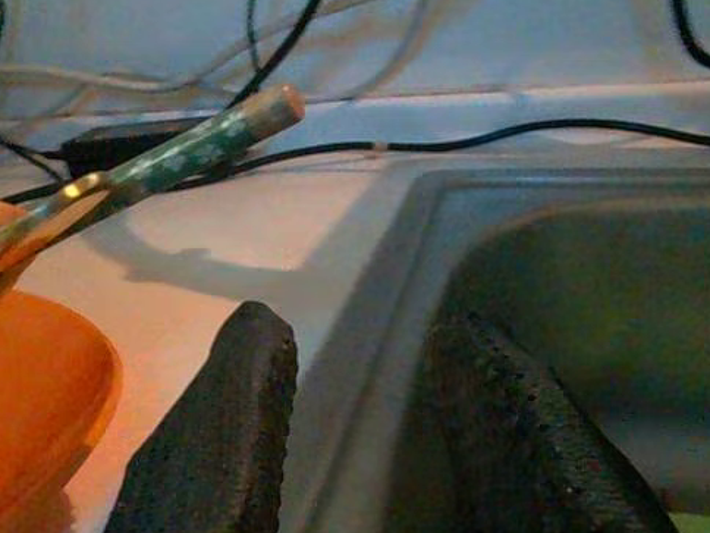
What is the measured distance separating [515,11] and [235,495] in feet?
1.239

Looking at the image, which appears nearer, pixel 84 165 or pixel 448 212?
pixel 448 212

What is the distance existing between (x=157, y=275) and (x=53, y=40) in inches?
11.41

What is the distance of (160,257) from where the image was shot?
0.304 metres

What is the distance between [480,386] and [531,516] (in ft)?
0.064

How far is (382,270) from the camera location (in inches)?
10.48

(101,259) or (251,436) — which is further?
(101,259)

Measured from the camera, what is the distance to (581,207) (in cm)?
31.5

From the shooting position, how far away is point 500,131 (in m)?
0.400

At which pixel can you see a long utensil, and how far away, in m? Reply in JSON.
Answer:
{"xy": [78, 185], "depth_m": 0.094}

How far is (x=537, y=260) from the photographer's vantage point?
0.999 feet

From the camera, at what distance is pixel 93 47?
0.451 metres

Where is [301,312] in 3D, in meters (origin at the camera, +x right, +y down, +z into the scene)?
(-0.022, 0.019, 0.241)

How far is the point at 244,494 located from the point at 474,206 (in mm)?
278

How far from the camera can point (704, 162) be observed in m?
0.347

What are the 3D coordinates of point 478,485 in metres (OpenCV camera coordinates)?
(0.016, 0.029, 0.078)

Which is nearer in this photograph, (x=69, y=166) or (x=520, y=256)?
(x=520, y=256)

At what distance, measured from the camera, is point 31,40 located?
46.4cm
